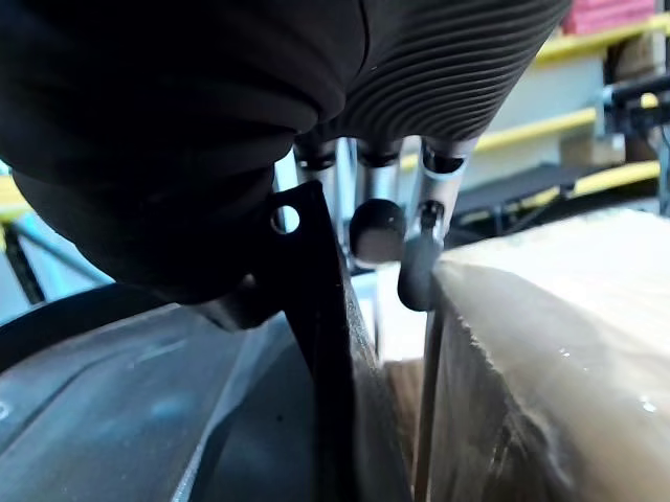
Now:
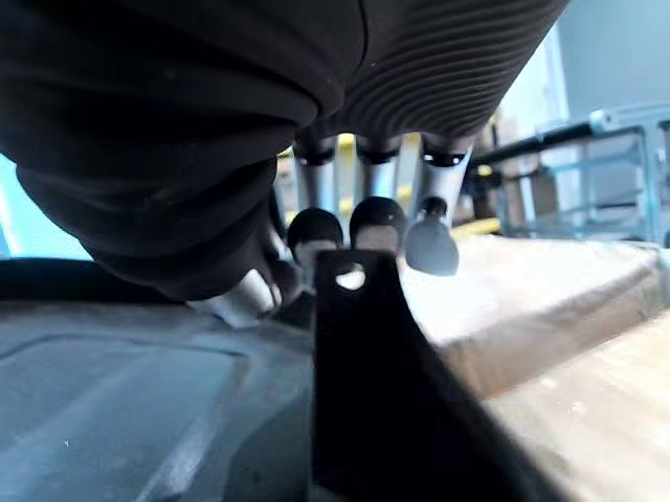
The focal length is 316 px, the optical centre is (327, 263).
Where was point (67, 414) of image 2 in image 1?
[248, 339]
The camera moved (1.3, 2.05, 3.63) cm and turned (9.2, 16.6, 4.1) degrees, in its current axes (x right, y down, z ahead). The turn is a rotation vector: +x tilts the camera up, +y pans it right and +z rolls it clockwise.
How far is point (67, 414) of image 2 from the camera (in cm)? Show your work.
In image 1: (248, 339)
Lens distortion: small
With the camera's turn undone = (248, 339) rotated by (-9.2, -16.6, -4.1) degrees = (140, 420)
Disparity in x = 140 - 67 = 73 px
Pixels from centre = 140 - 327 = -187 px
Depth = (focal length * move right - pixels from centre * move ahead) / disparity = (316 * 1.3 - (-187) * 3.63) / 73 = (410.8 - (-678.81)) / 73 = 1089.61 / 73 = 14.9 cm
